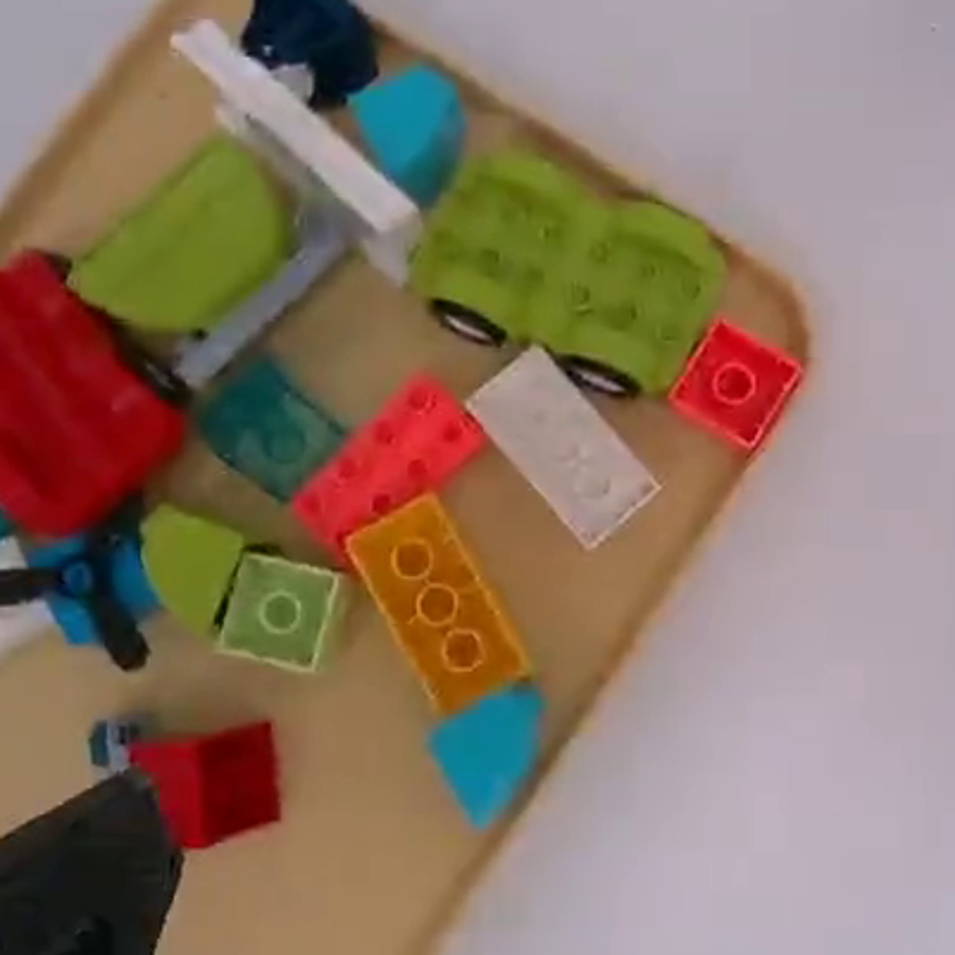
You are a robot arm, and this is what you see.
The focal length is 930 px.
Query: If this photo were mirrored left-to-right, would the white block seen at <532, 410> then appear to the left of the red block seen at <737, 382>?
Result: no
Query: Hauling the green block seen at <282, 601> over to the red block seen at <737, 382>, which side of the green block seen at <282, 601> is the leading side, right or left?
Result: right
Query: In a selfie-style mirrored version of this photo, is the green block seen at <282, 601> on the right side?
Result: yes
